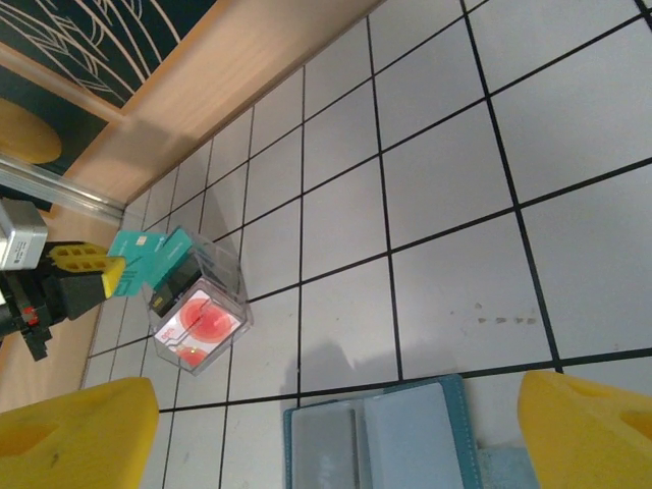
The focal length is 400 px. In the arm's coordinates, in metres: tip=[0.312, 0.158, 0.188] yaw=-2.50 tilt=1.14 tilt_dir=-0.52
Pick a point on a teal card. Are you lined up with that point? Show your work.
Teal card: at (138, 252)
Going straight down, the gripper lands at: (559, 439)
Error right in the picture ~ -0.314 m
Error up in the picture ~ 0.187 m
Picture right, in the arm's axes = (cos(yaw), sin(yaw)) = (cos(-2.50), sin(-2.50)) = (-0.801, -0.598)
Picture up, in the arm's axes = (-sin(yaw), cos(yaw)) = (0.598, -0.801)
Move = error right * picture right + error up * picture up = -0.314 * (-0.801, -0.598) + 0.187 * (0.598, -0.801) = (0.363, 0.038) m
Target = tip + move = (0.312, 0.158) + (0.363, 0.038) = (0.675, 0.196) m
Distance to move = sqrt(0.363**2 + 0.038**2) = 0.365 m
Lined up (within 0.02 m)? 0.365 >= 0.02, so no
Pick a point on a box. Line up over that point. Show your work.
Box: at (199, 307)
Going straight down, the gripper lands at: (559, 439)
Error right in the picture ~ -0.283 m
Error up in the picture ~ 0.136 m
Picture right, in the arm's axes = (cos(yaw), sin(yaw)) = (cos(-2.50), sin(-2.50)) = (-0.801, -0.598)
Picture up, in the arm's axes = (-sin(yaw), cos(yaw)) = (0.598, -0.801)
Move = error right * picture right + error up * picture up = -0.283 * (-0.801, -0.598) + 0.136 * (0.598, -0.801) = (0.308, 0.060) m
Target = tip + move = (0.312, 0.158) + (0.308, 0.060) = (0.620, 0.218) m
Distance to move = sqrt(0.308**2 + 0.060**2) = 0.314 m
Lined up before the move (within 0.02 m)? 0.314 >= 0.02, so no
